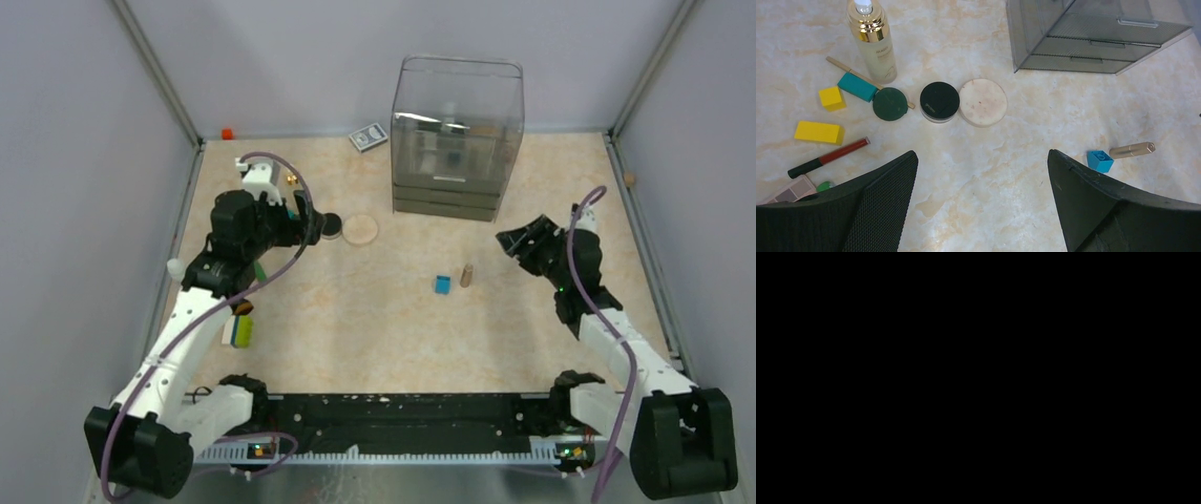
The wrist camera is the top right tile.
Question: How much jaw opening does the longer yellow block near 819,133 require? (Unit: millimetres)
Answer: 27 millimetres

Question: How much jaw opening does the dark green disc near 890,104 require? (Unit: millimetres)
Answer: 52 millimetres

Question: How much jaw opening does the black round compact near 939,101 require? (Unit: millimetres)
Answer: 61 millimetres

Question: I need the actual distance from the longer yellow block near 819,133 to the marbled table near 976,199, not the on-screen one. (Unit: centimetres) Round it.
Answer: 24 centimetres

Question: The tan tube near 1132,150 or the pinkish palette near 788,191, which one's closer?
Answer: the pinkish palette

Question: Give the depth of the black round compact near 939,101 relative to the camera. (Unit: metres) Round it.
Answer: 0.35 metres

